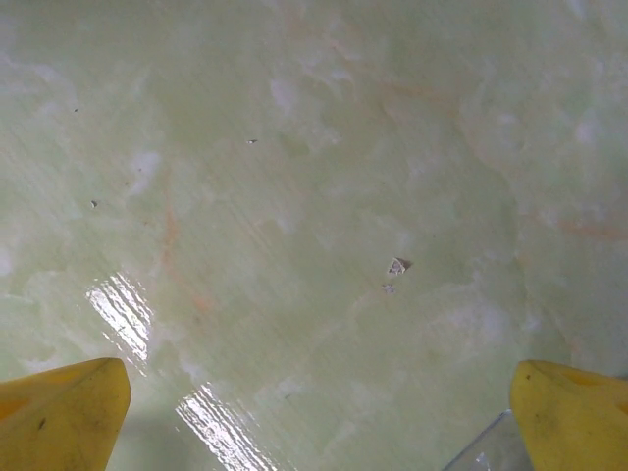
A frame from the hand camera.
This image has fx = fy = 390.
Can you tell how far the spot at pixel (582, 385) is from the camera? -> About 7.5 centimetres
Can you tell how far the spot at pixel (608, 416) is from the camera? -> About 6.4 centimetres
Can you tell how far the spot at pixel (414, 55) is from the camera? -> About 14.9 centimetres
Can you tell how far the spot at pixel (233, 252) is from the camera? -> About 14.4 centimetres
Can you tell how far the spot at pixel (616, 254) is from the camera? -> About 16.3 centimetres
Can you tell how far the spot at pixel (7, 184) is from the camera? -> About 13.4 centimetres
